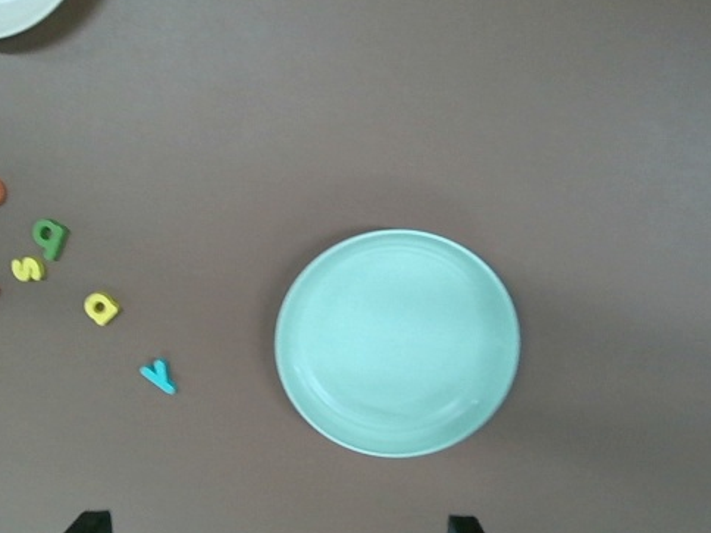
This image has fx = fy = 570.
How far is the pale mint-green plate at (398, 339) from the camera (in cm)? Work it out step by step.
True span ~ 20.0 cm
Edge pixels: (275, 342), (519, 342)
Apparent span = 519 - 275 = 244 px
Distance from the camera = focal length * true span / apparent span = 570 * 20.0 / 244 = 46.7 cm
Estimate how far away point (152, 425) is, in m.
0.535
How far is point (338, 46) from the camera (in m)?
0.431
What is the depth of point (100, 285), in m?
0.500
